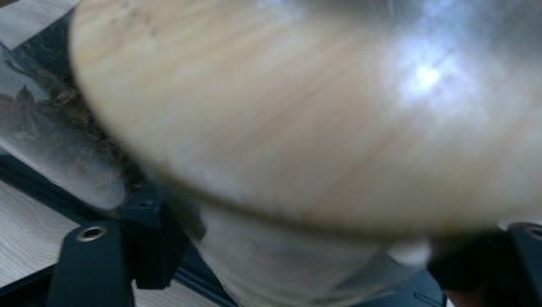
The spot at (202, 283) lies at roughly 16.4 cm from the camera.
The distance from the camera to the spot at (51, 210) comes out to 19.1 cm.
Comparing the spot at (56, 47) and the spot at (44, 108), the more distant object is the spot at (56, 47).
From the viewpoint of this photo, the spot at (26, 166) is 19.6 cm away.
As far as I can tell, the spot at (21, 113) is 11.2 cm from the camera.
